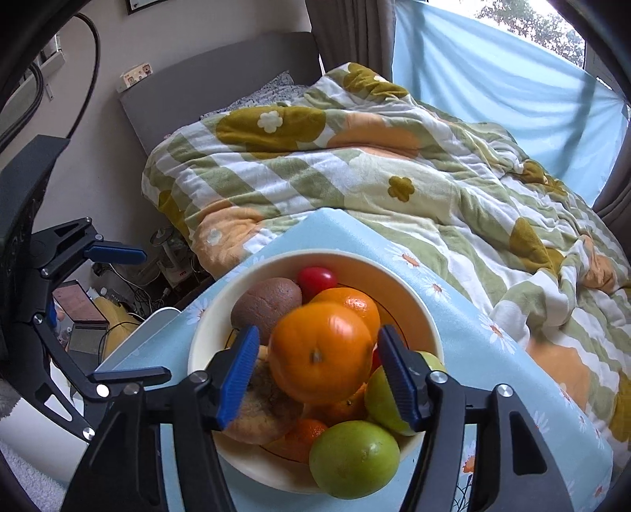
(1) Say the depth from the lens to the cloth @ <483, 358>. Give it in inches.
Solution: roughly 7.0 in
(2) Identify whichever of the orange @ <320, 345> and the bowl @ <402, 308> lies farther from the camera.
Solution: the bowl
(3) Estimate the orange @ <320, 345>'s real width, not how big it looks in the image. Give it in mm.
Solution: roughly 51 mm
